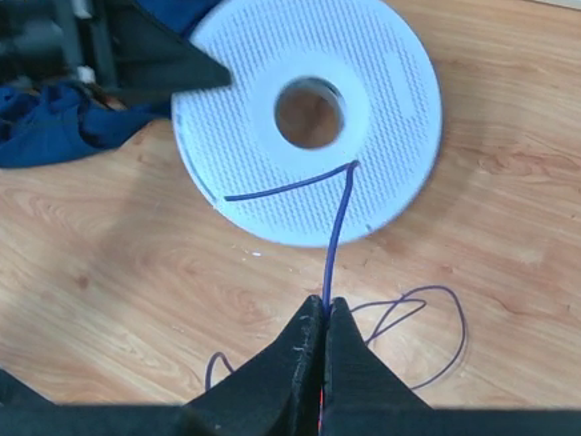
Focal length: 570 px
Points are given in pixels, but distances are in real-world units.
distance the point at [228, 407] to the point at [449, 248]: 16.3 inches
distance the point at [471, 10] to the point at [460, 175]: 6.6 inches
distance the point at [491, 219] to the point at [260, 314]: 8.6 inches
